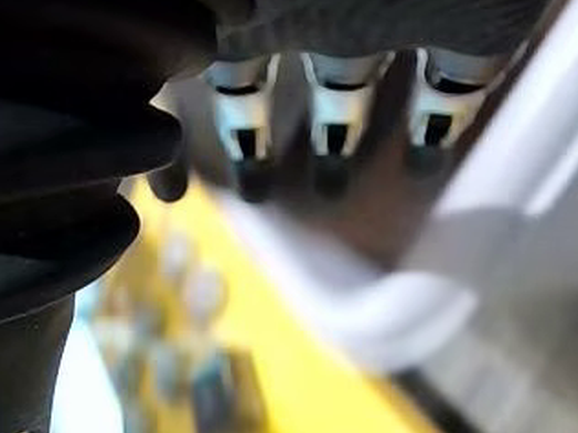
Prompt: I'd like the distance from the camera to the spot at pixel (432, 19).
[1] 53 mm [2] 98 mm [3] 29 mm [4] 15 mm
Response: [2] 98 mm

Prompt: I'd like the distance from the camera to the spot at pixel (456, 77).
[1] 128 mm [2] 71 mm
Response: [1] 128 mm

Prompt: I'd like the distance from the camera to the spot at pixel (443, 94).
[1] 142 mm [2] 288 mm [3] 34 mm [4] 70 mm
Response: [1] 142 mm

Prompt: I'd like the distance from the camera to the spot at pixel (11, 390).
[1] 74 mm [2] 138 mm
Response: [1] 74 mm

